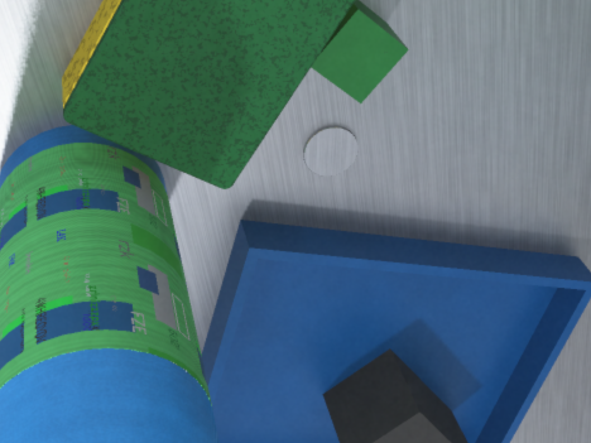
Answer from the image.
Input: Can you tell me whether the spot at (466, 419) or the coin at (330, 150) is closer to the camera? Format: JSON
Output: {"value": "coin at (330, 150)"}
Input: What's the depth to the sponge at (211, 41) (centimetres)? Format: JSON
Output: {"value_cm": 31.3}
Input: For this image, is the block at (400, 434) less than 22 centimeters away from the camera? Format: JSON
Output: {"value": false}
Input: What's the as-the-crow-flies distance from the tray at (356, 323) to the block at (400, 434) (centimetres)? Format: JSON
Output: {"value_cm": 5.8}
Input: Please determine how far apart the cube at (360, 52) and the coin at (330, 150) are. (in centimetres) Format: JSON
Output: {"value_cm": 6.1}
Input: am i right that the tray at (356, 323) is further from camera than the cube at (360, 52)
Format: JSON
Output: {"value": true}
